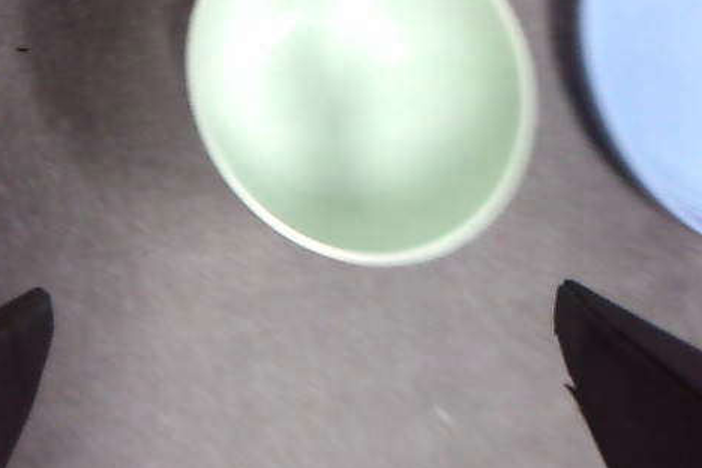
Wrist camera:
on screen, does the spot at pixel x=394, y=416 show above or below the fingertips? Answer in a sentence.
The spot at pixel x=394, y=416 appears below the fingertips in the image.

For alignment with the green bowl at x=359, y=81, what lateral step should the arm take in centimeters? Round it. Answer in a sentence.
Measured sideways from the fingers, the position of the green bowl at x=359, y=81 is 2 cm to the right.

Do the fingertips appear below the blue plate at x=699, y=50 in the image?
Yes.

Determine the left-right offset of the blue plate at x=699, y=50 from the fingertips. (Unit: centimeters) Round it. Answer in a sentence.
Compared with the fingertips, the blue plate at x=699, y=50 sits off to the side by 21 cm to the right.

